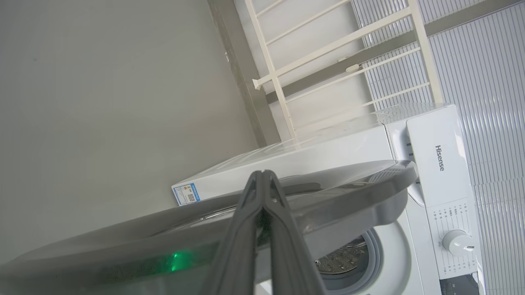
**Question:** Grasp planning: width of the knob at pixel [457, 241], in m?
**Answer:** Approx. 0.053 m.

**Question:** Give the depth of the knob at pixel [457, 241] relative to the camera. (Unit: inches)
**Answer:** Approx. 13.9 in.

